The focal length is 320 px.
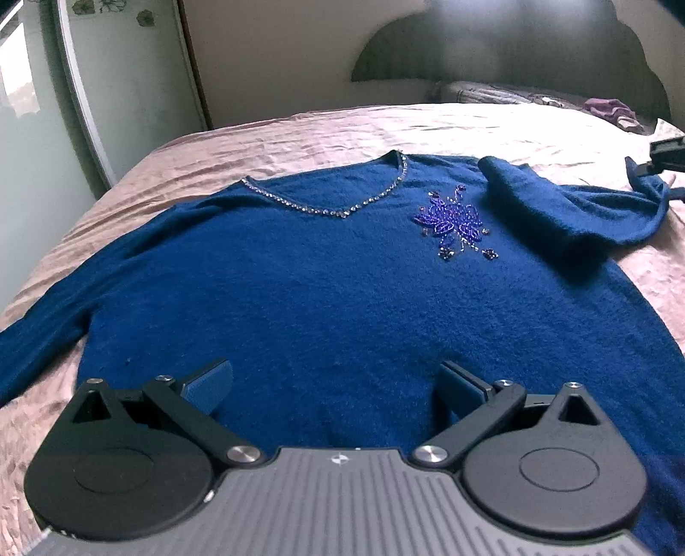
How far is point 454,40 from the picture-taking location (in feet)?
3.48

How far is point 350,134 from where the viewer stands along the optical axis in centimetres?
47.3

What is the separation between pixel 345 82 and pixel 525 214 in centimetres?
136.5

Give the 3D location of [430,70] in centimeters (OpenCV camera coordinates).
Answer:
(42.6, -99.6, 117.9)

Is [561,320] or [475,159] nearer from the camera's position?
[561,320]

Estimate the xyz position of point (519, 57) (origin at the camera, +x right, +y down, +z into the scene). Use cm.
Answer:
(88.0, -110.8, 105.3)

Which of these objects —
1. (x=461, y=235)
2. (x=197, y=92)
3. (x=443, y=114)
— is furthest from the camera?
(x=197, y=92)

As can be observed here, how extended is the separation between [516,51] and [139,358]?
1.76 meters

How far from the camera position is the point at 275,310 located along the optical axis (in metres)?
0.20

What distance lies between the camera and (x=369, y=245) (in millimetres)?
240

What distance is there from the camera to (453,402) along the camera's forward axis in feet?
0.39

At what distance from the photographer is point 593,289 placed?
173mm

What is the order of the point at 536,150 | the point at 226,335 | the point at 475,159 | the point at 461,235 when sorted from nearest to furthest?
the point at 226,335 < the point at 461,235 < the point at 475,159 < the point at 536,150

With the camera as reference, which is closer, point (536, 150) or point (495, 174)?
point (495, 174)

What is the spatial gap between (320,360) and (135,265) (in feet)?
0.70

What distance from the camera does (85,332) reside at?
0.670 feet

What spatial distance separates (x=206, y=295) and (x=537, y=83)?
175.7 centimetres

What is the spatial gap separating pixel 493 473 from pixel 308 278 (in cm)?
18.1

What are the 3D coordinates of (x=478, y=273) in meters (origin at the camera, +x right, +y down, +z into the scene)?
(0.095, -0.010, 0.202)

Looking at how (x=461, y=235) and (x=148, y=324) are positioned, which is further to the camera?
(x=461, y=235)

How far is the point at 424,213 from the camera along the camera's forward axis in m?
0.26

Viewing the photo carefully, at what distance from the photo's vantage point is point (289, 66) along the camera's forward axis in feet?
3.98

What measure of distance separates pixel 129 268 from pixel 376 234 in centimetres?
23.0
